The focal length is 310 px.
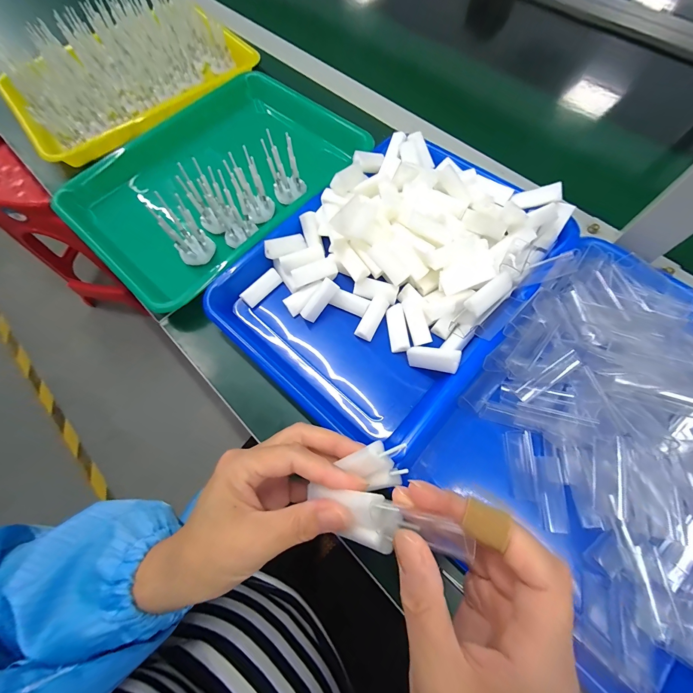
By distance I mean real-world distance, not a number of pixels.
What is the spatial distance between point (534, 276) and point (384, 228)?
15.4cm

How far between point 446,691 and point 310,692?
0.782ft

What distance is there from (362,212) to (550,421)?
10.04 inches

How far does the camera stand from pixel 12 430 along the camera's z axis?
3.319 ft

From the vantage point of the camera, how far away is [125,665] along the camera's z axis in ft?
0.613

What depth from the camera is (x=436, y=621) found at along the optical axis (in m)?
0.142

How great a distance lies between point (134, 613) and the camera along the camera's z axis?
0.190m

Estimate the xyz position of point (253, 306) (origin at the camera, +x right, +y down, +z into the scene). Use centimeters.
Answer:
(-9.9, -4.3, 32.9)

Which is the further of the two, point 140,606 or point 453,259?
point 453,259

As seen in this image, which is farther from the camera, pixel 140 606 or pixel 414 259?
pixel 414 259

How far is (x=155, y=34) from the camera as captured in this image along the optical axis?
44.3 cm

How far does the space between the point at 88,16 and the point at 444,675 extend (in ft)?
2.628

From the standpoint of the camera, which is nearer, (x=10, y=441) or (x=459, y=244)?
(x=459, y=244)

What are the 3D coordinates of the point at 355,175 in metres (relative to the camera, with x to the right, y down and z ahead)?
(0.010, -0.187, 0.338)

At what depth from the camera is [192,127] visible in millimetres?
432

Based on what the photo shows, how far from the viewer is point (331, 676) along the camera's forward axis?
0.305m

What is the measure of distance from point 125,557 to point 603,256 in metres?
0.461

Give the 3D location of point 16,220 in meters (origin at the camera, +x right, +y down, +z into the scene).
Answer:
(-0.823, -0.315, 0.772)

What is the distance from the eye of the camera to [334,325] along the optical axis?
1.049ft

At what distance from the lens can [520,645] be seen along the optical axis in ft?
0.426

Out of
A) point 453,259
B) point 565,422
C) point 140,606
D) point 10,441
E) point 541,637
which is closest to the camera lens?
point 541,637

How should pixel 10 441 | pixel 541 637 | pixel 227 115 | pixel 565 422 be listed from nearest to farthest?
pixel 541 637
pixel 565 422
pixel 227 115
pixel 10 441

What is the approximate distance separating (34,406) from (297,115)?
3.934 ft
